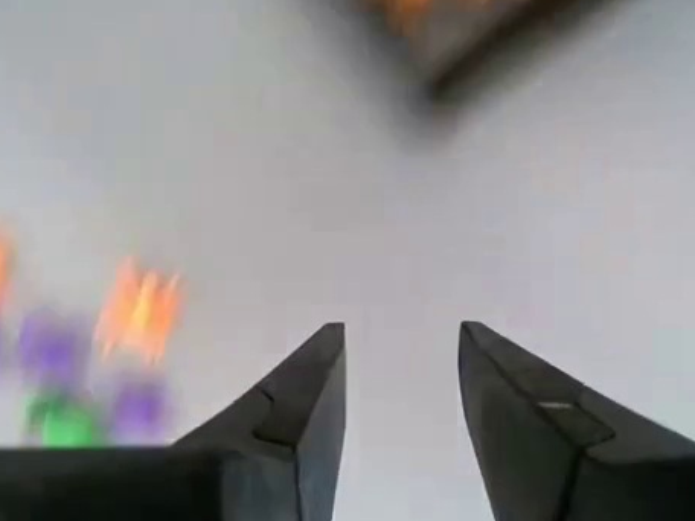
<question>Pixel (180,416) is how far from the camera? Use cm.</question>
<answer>Around 20.5 centimeters</answer>
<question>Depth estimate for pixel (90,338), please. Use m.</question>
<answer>Around 0.201 meters</answer>
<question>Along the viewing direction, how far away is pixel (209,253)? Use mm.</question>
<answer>Around 188 millimeters</answer>
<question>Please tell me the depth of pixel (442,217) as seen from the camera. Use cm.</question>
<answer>Around 17.7 centimeters</answer>
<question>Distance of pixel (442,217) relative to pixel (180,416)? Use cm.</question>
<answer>Around 13.3 centimeters</answer>
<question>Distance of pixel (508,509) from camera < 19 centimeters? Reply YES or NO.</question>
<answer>YES</answer>
